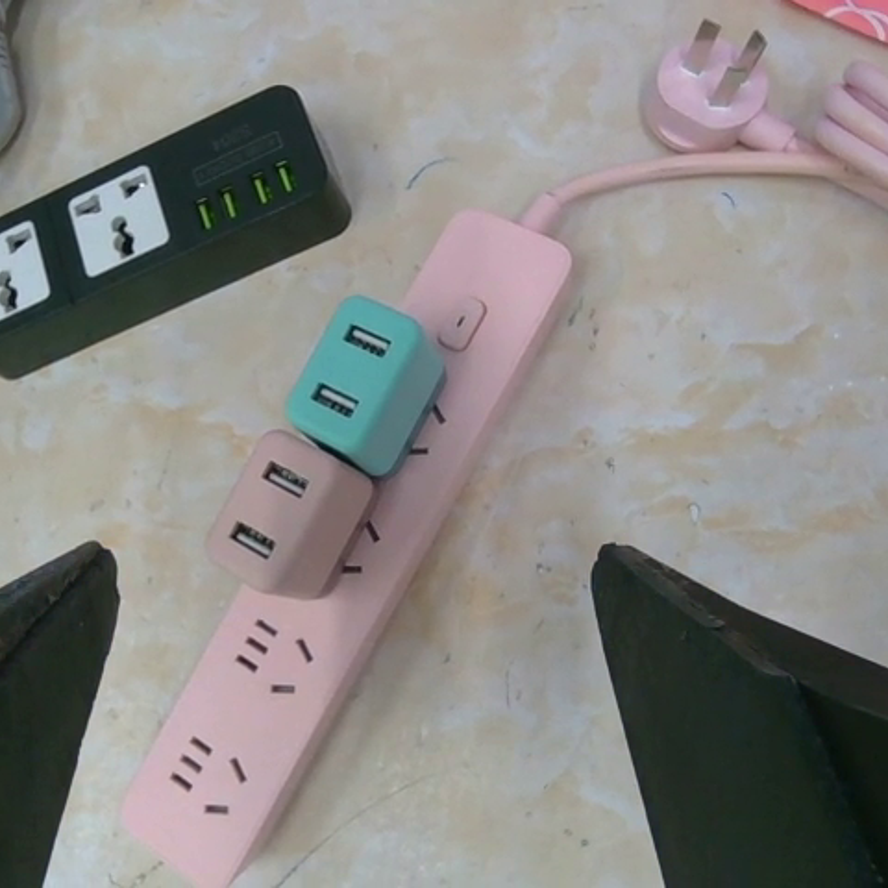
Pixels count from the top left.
If the image is covered over from the top downward, is the plug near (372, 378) hidden before the black power strip?
no
Looking at a see-through print of this image from behind, is the plug to the right or left of the black power strip?
left
If the image were flipped top to bottom before planning, on which side, left or right, would the black power strip appear?
left
